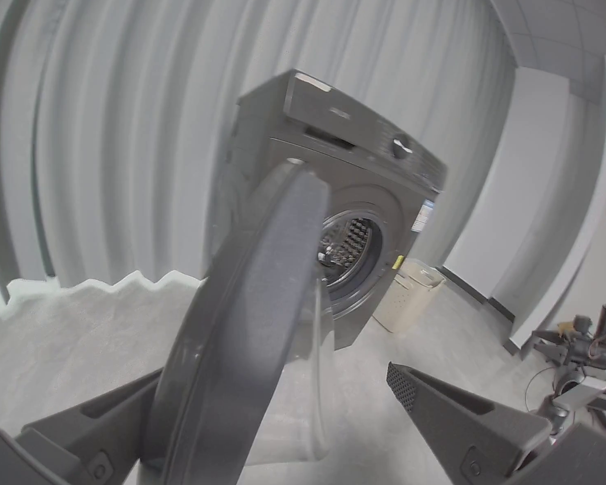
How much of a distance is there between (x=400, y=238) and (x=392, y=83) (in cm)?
88.4

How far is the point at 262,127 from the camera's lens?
37.7 cm

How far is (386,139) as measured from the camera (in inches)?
17.33

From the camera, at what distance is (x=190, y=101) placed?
2.038ft

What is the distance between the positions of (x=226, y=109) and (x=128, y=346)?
92.9 cm

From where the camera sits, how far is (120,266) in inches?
28.81

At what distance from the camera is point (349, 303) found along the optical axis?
714 mm

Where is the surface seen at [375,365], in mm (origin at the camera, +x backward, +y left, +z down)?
(-868, -346, 560)

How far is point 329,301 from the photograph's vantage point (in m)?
0.668

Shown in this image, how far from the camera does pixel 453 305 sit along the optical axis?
178.2cm

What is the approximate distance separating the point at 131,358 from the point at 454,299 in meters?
2.603

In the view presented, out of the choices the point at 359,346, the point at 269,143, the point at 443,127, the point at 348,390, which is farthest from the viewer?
the point at 443,127

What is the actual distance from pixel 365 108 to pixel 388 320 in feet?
3.525

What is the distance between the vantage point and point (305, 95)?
323mm

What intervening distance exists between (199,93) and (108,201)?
0.521m

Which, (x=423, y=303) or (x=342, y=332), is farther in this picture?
(x=423, y=303)

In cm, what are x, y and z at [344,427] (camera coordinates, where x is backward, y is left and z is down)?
(-56.4, -15.8, 62.1)

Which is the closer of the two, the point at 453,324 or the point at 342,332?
the point at 342,332

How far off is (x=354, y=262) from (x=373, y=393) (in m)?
0.544

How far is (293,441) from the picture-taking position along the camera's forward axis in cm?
47.7

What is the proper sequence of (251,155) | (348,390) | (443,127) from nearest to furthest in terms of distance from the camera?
(251,155) → (348,390) → (443,127)

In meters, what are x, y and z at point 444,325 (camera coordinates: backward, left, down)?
(-1.385, -1.084, 0.605)
